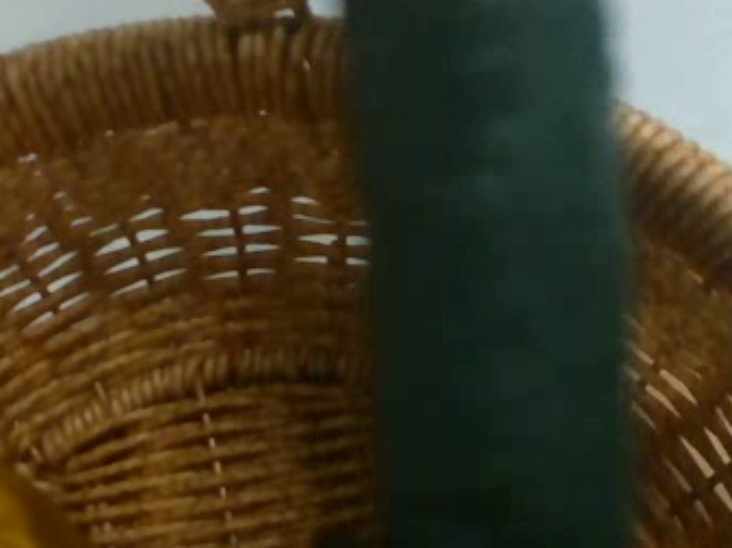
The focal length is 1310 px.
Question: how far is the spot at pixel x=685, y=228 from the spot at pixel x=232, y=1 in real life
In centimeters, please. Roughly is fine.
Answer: The distance of the spot at pixel x=232, y=1 from the spot at pixel x=685, y=228 is about 8 centimeters.

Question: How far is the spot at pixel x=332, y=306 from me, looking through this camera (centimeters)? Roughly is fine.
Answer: The spot at pixel x=332, y=306 has a depth from the camera of 27 centimeters.

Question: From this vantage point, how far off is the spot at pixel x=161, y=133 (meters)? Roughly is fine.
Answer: The spot at pixel x=161, y=133 sits 0.24 meters from the camera.

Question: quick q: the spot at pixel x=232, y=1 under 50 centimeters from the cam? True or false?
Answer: true

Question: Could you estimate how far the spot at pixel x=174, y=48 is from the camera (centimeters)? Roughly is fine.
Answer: Looking through the camera, the spot at pixel x=174, y=48 is about 23 centimeters away.

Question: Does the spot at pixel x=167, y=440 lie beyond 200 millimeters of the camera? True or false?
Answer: true

